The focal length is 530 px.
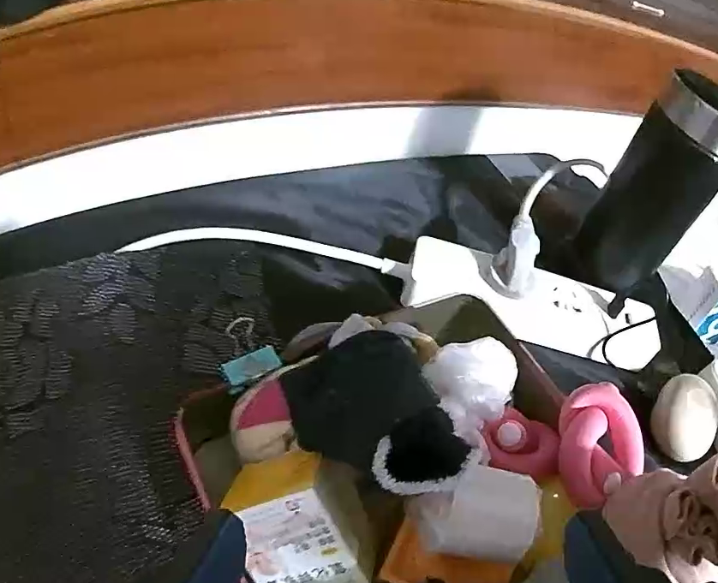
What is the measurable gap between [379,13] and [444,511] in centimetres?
32.9

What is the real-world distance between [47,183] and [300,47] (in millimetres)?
208

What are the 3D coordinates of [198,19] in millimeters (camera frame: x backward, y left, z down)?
(-299, 105, -179)

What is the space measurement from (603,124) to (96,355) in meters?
0.53

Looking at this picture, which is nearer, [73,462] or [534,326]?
[73,462]

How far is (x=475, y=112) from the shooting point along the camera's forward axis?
0.46m

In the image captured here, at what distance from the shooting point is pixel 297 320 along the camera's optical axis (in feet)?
1.08

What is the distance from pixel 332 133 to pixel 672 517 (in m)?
0.37

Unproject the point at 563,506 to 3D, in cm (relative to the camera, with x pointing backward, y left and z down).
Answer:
(-21.4, -9.3, 9.7)

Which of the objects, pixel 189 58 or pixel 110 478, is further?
pixel 189 58

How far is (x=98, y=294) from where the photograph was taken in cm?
31.6

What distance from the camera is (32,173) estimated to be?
32.9 cm

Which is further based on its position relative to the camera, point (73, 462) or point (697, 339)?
point (697, 339)

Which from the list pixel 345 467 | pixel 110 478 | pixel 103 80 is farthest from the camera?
pixel 103 80

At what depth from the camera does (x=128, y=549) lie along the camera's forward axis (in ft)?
0.73

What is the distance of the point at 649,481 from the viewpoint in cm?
17.4

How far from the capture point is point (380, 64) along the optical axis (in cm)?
38.3

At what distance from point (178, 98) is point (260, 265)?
137 millimetres

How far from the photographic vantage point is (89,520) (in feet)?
0.75

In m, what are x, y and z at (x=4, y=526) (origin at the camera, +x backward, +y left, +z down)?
(-0.216, 0.195, 0.115)

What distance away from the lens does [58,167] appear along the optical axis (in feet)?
1.11

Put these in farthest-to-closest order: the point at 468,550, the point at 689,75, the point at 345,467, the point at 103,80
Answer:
1. the point at 103,80
2. the point at 689,75
3. the point at 345,467
4. the point at 468,550

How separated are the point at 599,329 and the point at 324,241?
0.20 meters
